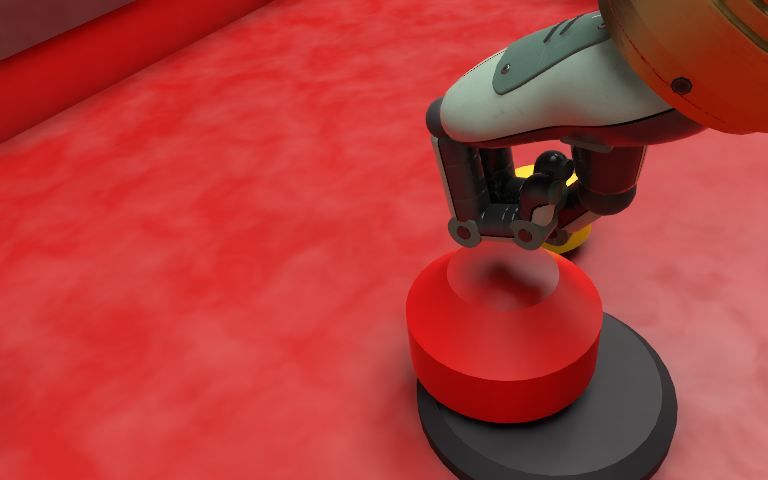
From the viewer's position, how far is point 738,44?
123 millimetres

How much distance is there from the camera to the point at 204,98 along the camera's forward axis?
0.564 m

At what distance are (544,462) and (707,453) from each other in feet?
0.227

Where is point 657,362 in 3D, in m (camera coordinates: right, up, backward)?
(0.118, -0.053, -0.294)

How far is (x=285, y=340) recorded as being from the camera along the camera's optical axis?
34.4 centimetres

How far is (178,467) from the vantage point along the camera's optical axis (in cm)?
29.3

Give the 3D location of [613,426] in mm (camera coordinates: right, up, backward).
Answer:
(91, -74, -269)

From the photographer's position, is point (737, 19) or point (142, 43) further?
point (142, 43)

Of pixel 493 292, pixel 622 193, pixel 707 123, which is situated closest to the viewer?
pixel 707 123

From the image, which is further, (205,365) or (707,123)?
(205,365)

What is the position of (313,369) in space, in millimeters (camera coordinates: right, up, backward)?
(-34, -62, -327)

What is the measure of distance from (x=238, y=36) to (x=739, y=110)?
1.935 ft

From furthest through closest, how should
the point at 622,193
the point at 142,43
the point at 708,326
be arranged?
the point at 142,43, the point at 708,326, the point at 622,193

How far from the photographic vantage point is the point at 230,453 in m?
0.295

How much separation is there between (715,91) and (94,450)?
11.29 inches

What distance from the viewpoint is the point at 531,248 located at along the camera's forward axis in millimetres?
227

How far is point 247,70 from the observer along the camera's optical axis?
0.597m

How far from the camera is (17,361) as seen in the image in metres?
0.352

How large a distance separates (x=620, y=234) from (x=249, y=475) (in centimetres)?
23.4

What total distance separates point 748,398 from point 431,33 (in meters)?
0.431

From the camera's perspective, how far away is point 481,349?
25.5cm

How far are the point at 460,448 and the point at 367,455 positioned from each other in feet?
0.137
